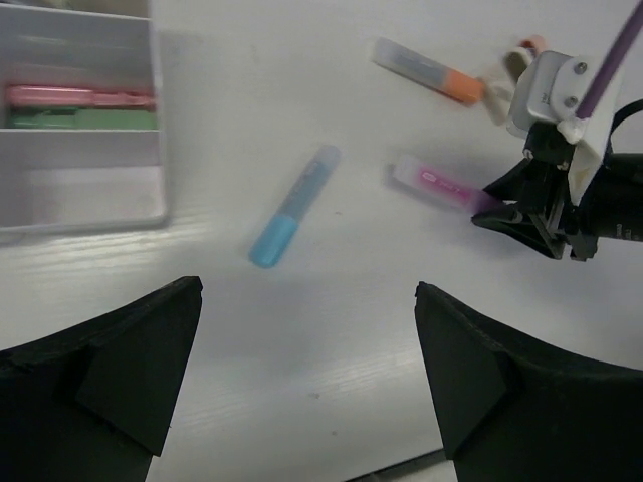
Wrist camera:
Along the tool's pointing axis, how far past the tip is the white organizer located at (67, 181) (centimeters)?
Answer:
Around 12.7 centimeters.
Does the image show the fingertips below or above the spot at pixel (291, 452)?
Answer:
Above.
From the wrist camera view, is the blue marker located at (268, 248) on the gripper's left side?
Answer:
Yep.
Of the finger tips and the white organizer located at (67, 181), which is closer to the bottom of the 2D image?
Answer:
The finger tips.
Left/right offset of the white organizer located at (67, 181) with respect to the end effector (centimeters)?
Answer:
17.5 centimeters left.
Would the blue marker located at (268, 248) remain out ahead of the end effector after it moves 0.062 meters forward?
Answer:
Yep.
